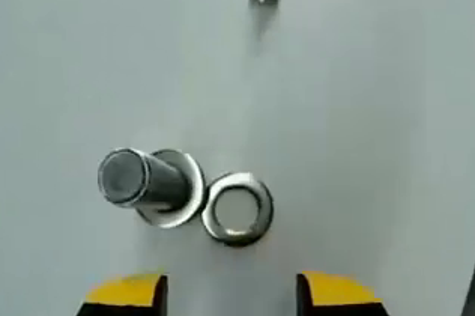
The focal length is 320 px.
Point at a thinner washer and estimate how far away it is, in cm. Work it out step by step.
Position in the image: (241, 181)
Opposite edges: (230, 244), (248, 174)
Apparent size = sqrt((248 - 230)**2 + (244 - 174)**2) = 72 px
Real size ~ 3.6 cm
Distance from the camera = focal length * real size / apparent size = 320 * 3.6 / 72 = 16.0 cm
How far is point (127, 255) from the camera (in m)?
0.153
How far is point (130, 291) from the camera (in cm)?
8.8
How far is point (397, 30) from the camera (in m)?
0.172
